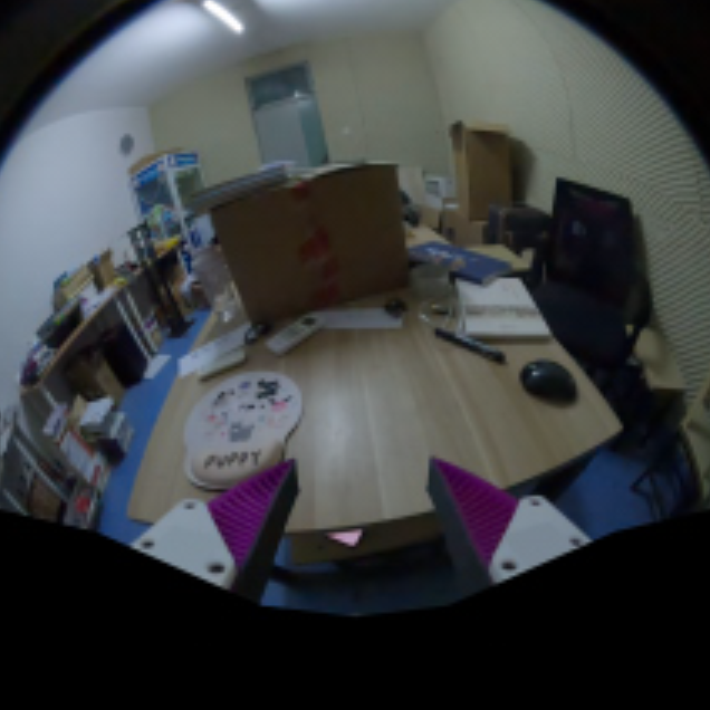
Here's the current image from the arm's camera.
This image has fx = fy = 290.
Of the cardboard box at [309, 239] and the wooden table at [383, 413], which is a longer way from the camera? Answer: I think the cardboard box.
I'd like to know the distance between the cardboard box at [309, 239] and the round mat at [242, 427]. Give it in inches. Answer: Approximately 16.1 in.
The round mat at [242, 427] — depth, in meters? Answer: Maybe 0.444 m.
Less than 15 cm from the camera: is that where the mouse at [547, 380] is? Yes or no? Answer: No
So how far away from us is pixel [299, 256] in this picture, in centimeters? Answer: Roughly 61.8 cm from the viewpoint.
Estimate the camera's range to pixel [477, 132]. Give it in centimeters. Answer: It's roughly 150.2 cm from the lens.
